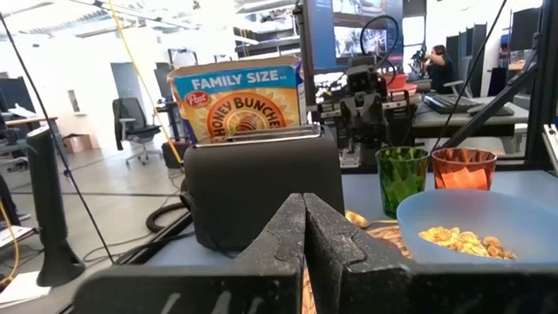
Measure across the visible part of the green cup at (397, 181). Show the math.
True span ≈ 7.1 cm
Endpoints: (381, 184), (425, 178)
Apparent span = √((425 − 381)² + (184 − 178)²) = 44 px
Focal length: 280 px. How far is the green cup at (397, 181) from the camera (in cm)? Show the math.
Depth = focal length × true span / apparent span = 280 × 7.1 / 44 = 45.2 cm
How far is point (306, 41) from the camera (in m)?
0.994
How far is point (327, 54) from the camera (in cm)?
105.9
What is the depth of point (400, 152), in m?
0.512
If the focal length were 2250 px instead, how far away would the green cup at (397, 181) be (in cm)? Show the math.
Depth = focal length × true span / apparent span = 2250 × 7.1 / 44 = 363.1 cm
